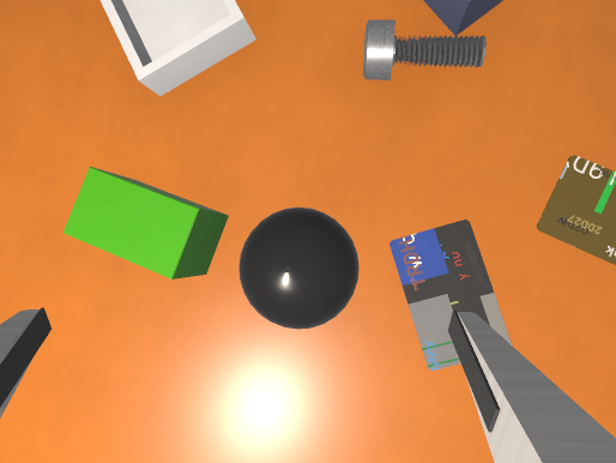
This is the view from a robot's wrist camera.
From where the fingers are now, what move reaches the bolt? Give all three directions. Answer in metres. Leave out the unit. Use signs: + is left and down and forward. [-0.086, -0.019, +0.213]
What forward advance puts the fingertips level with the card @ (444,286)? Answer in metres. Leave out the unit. 0.144
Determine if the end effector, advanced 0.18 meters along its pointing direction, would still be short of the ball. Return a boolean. False
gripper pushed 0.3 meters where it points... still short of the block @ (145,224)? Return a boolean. False
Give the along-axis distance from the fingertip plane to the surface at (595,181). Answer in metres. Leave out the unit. 0.170
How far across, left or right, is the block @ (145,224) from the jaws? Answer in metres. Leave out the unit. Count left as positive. +0.081
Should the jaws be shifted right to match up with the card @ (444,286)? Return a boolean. True
